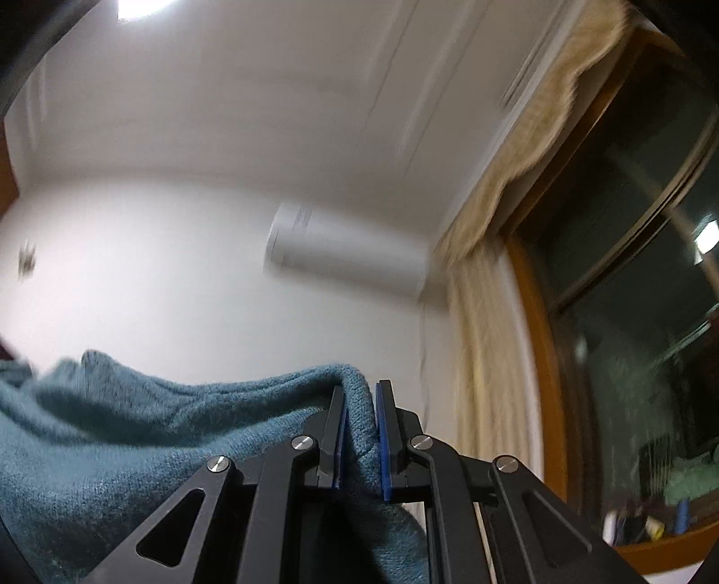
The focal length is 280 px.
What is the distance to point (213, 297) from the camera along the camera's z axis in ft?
4.181

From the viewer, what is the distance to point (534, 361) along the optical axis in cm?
108.6

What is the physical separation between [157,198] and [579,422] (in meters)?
2.847

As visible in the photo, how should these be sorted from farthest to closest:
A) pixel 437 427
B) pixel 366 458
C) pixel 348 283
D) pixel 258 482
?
pixel 348 283 > pixel 437 427 > pixel 366 458 > pixel 258 482

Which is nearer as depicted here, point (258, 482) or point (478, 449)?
point (258, 482)

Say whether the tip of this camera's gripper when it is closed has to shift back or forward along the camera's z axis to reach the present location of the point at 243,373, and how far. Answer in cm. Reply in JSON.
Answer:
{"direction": "forward", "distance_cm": 101.0}

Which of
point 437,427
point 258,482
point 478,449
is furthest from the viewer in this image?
point 437,427

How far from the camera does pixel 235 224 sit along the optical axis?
156.1cm

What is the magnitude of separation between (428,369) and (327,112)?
162.5cm

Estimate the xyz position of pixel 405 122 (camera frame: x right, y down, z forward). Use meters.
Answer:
(0.258, -1.134, 1.370)

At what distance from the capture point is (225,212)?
159.3 centimetres

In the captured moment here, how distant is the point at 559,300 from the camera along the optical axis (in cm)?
109.5

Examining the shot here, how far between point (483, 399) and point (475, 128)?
1.518 m

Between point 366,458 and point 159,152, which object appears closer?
point 366,458

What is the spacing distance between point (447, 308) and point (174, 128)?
7.603 ft

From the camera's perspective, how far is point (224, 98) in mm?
1192

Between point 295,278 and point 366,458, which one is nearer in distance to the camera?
point 366,458

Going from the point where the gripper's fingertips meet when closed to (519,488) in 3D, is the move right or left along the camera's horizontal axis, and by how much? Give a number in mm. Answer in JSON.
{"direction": "right", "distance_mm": 41}

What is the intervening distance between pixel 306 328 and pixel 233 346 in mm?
377

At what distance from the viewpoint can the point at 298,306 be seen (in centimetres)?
140.6

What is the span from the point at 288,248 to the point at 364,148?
0.818 meters

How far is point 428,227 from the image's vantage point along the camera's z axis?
2037 millimetres

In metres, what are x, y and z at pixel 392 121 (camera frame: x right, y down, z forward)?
(0.179, -1.146, 1.374)

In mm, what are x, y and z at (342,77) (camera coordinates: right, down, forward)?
(-117, -1334, 1159)

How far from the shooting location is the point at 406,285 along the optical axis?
1.594m

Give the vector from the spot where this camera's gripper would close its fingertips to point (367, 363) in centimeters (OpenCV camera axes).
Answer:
(2.4, 22.1, 123.3)

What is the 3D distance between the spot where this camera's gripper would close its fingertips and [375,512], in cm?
6.1
